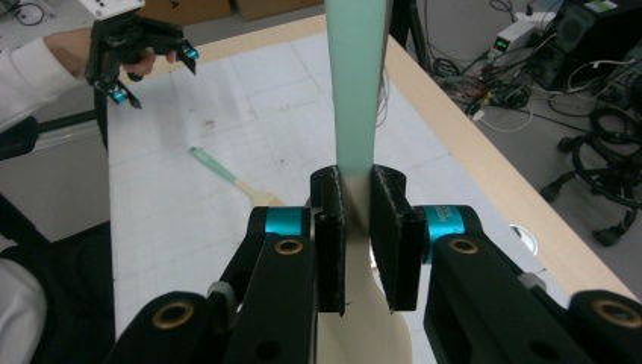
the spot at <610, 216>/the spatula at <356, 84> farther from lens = the spot at <610, 216>
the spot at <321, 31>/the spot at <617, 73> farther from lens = the spot at <617, 73>
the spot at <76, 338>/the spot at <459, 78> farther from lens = the spot at <459, 78>
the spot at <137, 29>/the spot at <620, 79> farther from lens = the spot at <620, 79>
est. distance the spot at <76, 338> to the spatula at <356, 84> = 0.59 metres
